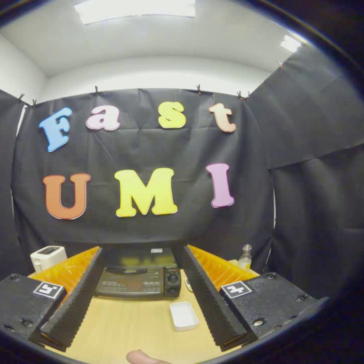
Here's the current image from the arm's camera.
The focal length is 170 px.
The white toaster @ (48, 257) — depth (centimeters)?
47.8cm

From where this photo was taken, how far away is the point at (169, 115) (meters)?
1.070m

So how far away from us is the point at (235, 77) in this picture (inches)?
56.2in

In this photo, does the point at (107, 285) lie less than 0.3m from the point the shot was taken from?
no

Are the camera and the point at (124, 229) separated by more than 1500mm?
no

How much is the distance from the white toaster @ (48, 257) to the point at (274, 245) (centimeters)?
138.1cm

